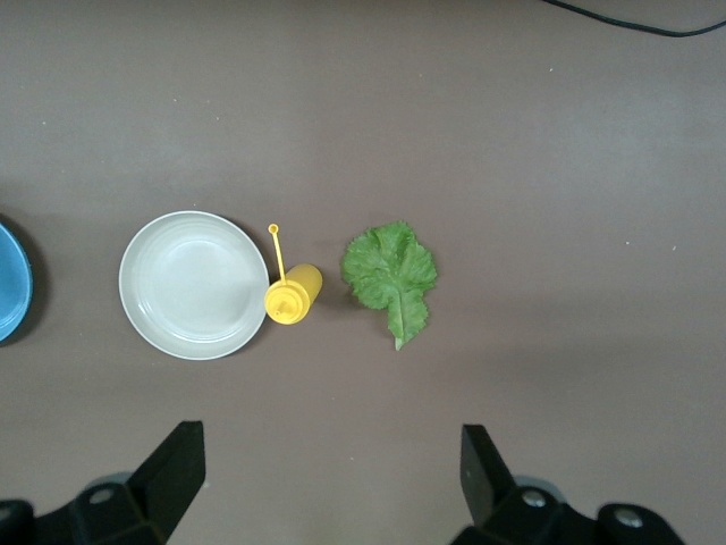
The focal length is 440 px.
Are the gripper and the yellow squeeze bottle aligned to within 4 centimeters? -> no
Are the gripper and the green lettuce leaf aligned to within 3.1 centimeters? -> no
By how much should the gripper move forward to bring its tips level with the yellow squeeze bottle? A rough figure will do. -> 28 centimeters
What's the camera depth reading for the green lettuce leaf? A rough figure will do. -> 57 centimeters
